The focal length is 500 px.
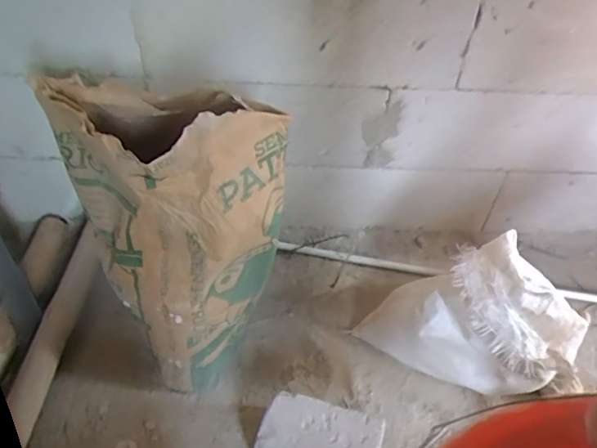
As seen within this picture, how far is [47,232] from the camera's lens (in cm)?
107.2

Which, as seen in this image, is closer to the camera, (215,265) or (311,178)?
(215,265)

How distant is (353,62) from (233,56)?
0.213 metres

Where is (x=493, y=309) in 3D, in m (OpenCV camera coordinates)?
(0.312, 0.137, 0.796)

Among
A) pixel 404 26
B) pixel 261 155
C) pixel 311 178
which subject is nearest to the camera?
pixel 261 155

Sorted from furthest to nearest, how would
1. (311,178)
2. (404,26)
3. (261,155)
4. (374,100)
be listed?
(311,178) > (374,100) > (404,26) > (261,155)

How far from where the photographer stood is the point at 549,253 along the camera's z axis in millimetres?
1212

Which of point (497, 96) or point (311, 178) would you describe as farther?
point (311, 178)

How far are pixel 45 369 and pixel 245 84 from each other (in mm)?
636

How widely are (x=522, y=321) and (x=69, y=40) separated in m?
0.996

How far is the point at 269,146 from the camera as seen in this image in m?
0.740

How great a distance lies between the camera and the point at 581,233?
3.903 feet

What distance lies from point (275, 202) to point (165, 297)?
22.9 cm

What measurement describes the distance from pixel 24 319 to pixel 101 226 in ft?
0.992

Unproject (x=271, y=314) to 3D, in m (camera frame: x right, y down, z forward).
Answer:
(-0.057, 0.189, 1.042)

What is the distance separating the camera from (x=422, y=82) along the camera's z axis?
919 mm

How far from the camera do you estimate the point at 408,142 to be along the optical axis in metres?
1.024

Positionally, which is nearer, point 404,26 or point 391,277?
point 404,26

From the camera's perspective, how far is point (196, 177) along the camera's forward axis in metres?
0.659

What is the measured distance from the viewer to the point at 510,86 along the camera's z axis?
37.07 inches

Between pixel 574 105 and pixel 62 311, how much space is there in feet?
3.455

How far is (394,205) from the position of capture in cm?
114.8

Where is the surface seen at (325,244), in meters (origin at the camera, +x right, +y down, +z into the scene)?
(0.062, 0.047, 1.165)
